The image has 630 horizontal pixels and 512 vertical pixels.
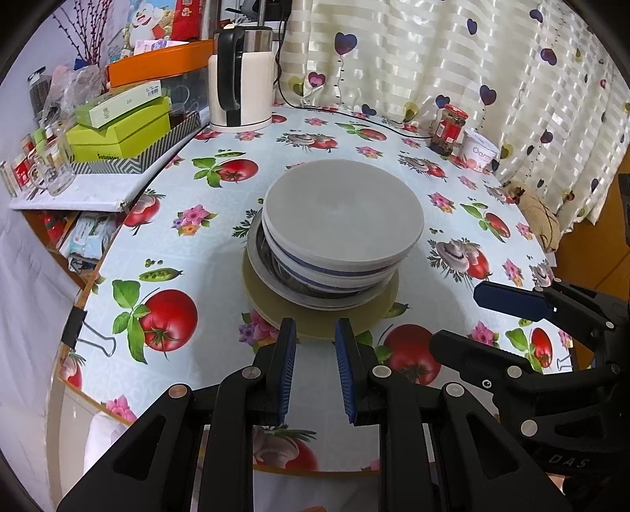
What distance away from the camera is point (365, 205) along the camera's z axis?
0.16 m

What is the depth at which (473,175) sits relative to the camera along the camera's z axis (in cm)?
49.4

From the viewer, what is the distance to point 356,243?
0.14m

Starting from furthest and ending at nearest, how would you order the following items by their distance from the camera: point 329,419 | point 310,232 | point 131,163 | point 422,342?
point 131,163 > point 422,342 > point 329,419 > point 310,232

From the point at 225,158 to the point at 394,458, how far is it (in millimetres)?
437

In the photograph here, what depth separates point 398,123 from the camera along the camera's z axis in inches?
23.76

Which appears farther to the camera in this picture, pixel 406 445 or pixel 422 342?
pixel 422 342

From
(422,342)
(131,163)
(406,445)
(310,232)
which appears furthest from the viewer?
(131,163)

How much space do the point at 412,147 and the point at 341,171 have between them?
0.45 meters

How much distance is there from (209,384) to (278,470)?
0.09 metres

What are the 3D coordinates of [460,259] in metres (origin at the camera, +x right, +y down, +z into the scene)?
(0.208, -0.008, 0.299)

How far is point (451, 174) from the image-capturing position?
45.9cm

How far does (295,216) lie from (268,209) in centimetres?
1.9

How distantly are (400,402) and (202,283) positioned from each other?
223 millimetres

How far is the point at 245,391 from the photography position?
69mm

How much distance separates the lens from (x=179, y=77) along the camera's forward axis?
38.7cm

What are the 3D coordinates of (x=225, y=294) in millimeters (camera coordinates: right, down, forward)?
(-87, 30, 230)

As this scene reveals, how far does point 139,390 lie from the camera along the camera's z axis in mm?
157

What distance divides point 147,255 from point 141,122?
0.29 meters

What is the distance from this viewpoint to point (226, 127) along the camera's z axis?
0.42 meters

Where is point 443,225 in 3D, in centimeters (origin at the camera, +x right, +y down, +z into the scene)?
(20.3, -6.1, 33.7)

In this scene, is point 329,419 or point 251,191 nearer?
point 329,419
